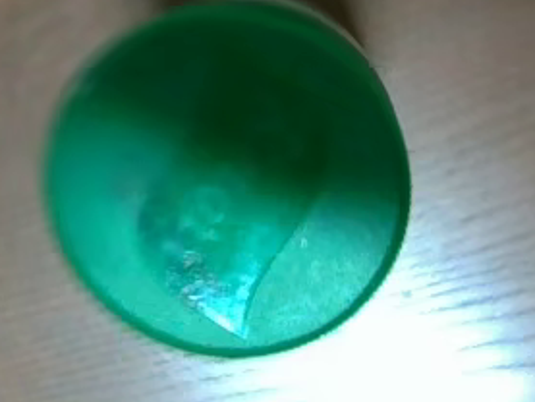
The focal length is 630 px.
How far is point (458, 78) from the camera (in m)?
0.182
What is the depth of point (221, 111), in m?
0.102
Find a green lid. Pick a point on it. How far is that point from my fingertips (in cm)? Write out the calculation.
Where the fingertips would meet: pixel (238, 395), depth: about 9.5 cm
Green lid: pixel (226, 167), depth: about 10.4 cm
Ahead = object depth - fingertip depth = 10.4 - 9.5 = 0.9 cm
Right of the fingertips: about -0.2 cm
Down from the fingertips: about -3.5 cm
Straight-line distance = sqrt(ahead^2 + right^2 + down^2) = sqrt(0.9^2 + (-0.2)^2 + (-3.5)^2) = 3.6 cm
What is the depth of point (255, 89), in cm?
10.1
